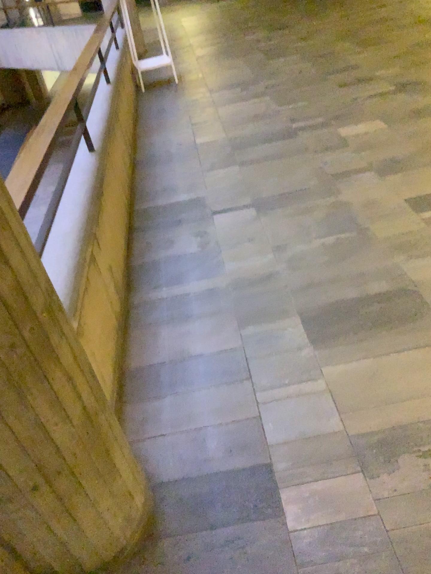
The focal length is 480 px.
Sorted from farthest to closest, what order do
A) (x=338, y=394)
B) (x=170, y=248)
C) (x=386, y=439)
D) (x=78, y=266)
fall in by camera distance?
(x=170, y=248), (x=78, y=266), (x=338, y=394), (x=386, y=439)

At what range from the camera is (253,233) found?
3.10 m

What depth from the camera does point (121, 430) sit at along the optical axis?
1.98 metres

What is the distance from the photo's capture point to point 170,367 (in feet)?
7.39

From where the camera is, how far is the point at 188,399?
2078 mm

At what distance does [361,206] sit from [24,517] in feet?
8.64

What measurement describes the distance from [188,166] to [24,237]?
10.6ft

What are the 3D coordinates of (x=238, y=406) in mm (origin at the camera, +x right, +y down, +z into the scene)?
(99, 527, 2006)

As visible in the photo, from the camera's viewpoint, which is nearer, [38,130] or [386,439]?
[386,439]

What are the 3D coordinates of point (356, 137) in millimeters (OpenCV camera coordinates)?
(1227, -1243, 4105)

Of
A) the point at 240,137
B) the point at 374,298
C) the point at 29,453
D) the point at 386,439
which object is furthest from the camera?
the point at 240,137

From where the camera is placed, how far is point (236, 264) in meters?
2.85

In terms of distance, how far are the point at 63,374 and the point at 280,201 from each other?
2.48m

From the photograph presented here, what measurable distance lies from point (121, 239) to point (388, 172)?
2.09 meters

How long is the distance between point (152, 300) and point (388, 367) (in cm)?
131

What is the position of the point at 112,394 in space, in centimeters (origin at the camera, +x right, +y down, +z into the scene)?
(-44, 49, 206)

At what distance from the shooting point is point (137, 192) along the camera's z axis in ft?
12.6

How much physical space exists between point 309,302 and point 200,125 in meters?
3.13

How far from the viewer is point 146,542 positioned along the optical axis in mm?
1583

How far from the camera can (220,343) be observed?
233 centimetres

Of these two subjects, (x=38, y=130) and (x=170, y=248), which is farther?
(x=170, y=248)

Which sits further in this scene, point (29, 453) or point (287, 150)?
point (287, 150)

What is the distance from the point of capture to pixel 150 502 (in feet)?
5.63
